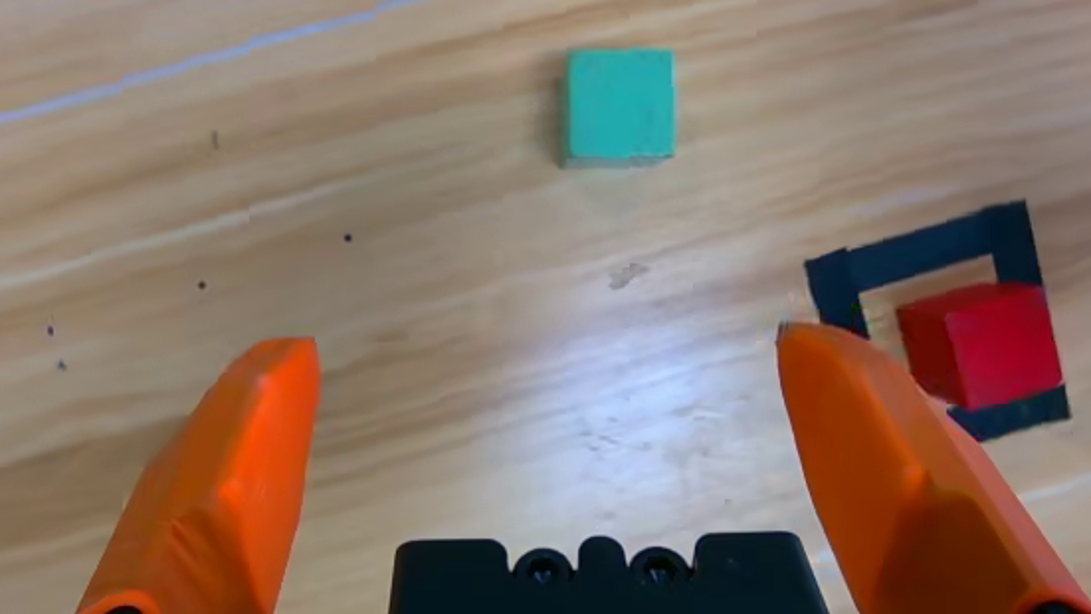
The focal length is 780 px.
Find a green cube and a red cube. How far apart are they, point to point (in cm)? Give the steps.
Green cube: at (618, 90), depth: about 29.5 cm
Red cube: at (981, 343), depth: about 30.5 cm
Difference across the image: about 17.4 cm
Depth difference = 30.5 - 29.5 = 1.0 cm
Distance = sqrt(difference across the image^2 + depth difference^2) = sqrt(17.4^2 + 1.0^2) = 17.4 cm
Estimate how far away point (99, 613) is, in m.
0.079
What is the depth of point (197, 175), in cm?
33.4
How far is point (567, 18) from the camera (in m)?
0.332
